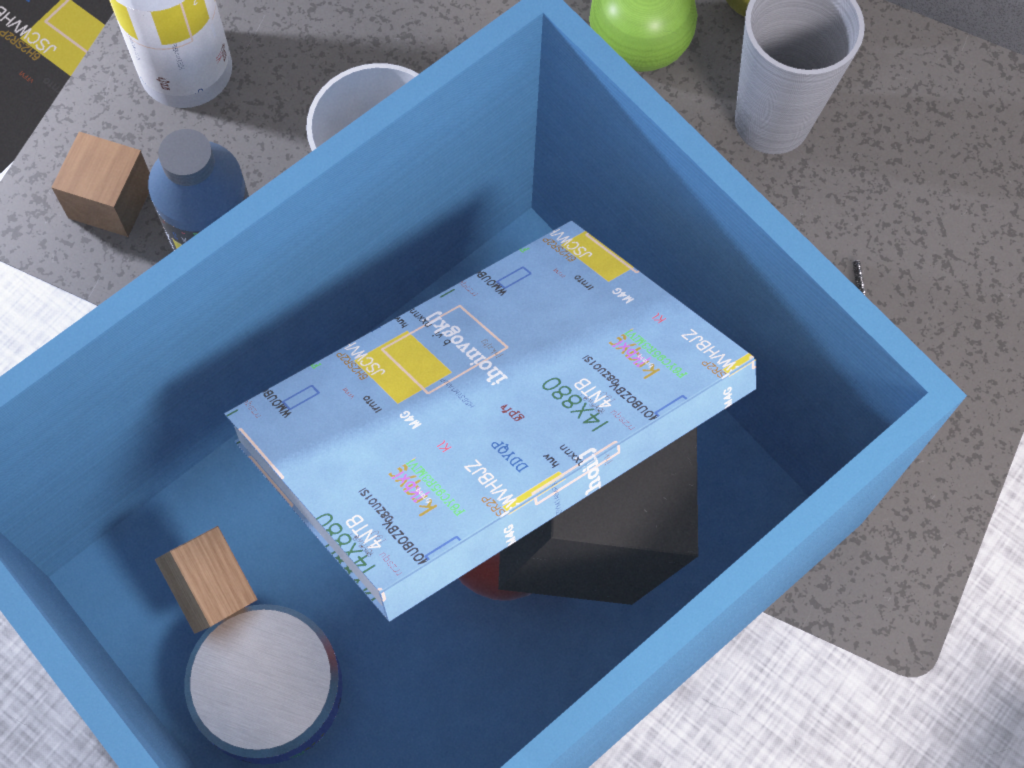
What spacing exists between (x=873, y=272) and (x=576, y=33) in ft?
0.98

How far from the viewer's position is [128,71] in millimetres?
1041

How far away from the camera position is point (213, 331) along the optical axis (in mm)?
819

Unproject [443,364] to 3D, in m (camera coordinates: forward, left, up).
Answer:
(0.774, 0.034, 0.010)

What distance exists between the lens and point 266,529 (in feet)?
3.04

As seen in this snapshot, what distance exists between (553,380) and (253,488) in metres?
0.26

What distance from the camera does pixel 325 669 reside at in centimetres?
86.3

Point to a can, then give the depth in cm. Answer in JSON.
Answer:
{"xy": [263, 684], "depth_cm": 86.0}

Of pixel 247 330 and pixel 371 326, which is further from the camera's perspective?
pixel 371 326

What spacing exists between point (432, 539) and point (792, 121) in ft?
1.40

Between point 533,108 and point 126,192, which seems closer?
point 533,108

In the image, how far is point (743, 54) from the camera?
954mm

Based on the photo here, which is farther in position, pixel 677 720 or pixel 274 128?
pixel 274 128

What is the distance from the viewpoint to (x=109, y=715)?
673 mm

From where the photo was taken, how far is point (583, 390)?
0.75 metres

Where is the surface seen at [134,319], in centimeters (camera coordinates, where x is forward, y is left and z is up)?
(74.8, 18.1, 3.1)

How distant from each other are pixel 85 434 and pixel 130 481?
91 millimetres

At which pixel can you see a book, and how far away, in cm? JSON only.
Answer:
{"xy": [487, 413], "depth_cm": 74.5}

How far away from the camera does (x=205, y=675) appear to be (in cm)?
86.1
